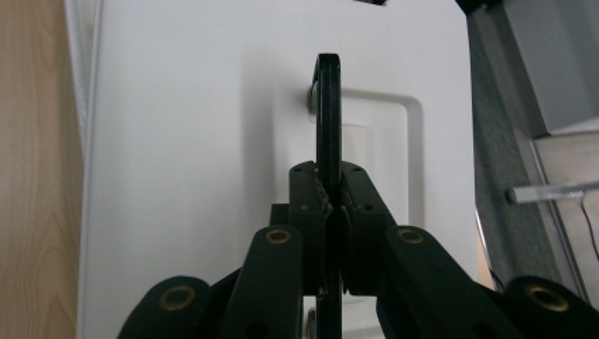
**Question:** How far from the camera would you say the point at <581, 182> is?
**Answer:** 164.5 centimeters.

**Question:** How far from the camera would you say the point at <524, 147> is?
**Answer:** 156.6 centimeters.

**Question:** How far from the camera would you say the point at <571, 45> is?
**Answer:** 142.5 centimeters.

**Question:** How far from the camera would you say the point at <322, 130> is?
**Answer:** 9.2 centimeters.

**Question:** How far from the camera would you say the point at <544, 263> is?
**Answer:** 142.3 centimeters.

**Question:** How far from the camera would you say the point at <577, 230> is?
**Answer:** 156.2 centimeters.

